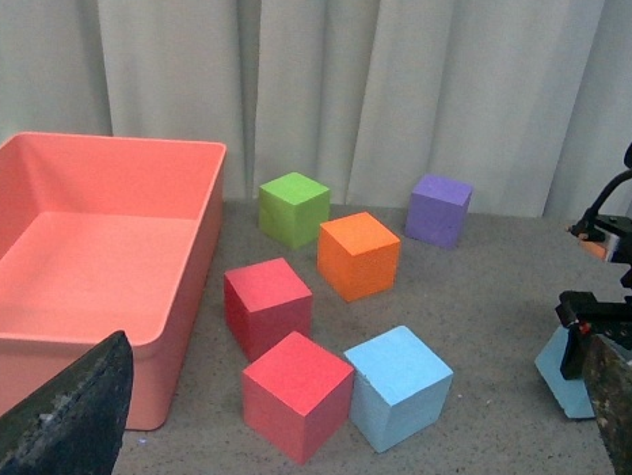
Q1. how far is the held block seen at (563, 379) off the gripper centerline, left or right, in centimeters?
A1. 19.9 cm right

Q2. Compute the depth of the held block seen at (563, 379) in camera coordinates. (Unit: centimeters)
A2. 43.3 cm

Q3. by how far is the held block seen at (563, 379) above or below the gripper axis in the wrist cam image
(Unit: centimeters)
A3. 23.7 cm down

